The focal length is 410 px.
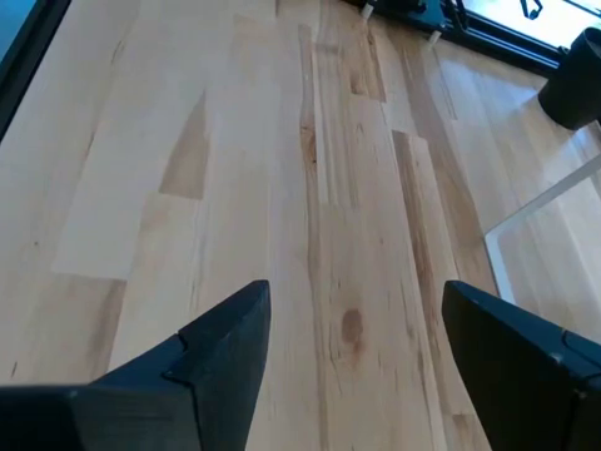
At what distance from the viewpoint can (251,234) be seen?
0.31 m

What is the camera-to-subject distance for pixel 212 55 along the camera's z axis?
394 mm

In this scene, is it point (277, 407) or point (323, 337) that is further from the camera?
point (323, 337)

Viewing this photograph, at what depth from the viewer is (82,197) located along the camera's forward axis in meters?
0.28

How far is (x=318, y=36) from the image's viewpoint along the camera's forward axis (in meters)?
0.47

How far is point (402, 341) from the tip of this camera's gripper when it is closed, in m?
0.22

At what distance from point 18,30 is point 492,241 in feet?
1.48

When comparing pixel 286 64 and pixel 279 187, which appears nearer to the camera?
pixel 279 187

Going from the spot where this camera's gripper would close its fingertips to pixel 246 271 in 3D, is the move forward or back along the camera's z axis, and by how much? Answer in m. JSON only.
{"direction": "forward", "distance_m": 0.183}

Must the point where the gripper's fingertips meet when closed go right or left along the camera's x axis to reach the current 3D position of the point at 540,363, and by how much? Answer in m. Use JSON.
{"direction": "right", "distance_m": 0.022}

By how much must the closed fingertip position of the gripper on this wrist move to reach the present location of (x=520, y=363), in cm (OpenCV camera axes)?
(2.2, 0.6, -3.9)

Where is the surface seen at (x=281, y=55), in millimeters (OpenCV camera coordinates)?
(-20, -179, 428)

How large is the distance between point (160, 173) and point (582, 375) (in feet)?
0.98

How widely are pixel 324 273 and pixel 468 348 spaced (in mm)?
225

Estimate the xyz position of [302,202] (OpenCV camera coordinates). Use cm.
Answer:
(0.2, -1.9, 34.0)

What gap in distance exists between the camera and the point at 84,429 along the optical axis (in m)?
0.04

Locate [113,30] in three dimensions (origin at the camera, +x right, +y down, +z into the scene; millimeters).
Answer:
(-166, -173, 367)

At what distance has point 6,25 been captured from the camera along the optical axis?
0.33m

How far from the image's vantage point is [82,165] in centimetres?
29.2

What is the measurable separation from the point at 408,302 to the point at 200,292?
6.42 inches

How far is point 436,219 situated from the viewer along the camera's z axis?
382mm

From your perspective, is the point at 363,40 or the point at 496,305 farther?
the point at 363,40

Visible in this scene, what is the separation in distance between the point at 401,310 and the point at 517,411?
25.2 centimetres

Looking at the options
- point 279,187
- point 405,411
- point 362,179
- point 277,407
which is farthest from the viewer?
point 362,179

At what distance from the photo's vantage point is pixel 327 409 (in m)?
0.26

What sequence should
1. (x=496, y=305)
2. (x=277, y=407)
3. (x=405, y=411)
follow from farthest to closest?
(x=405, y=411)
(x=277, y=407)
(x=496, y=305)

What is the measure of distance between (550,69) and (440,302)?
1.650 feet
